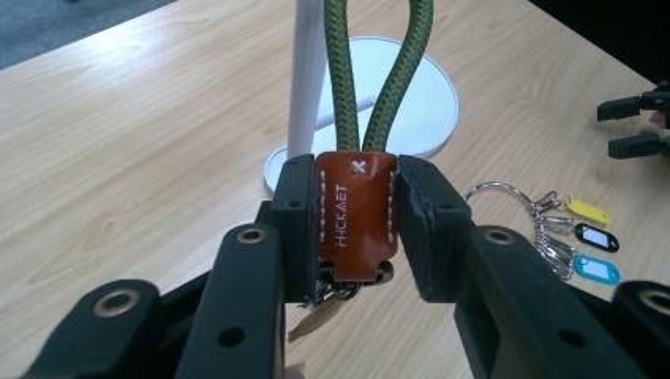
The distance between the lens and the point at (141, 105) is 33.3 centimeters.
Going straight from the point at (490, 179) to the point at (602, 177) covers 14.7 centimeters.
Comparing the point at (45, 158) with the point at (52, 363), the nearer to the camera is the point at (52, 363).
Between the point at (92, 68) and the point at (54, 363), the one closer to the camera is the point at (54, 363).
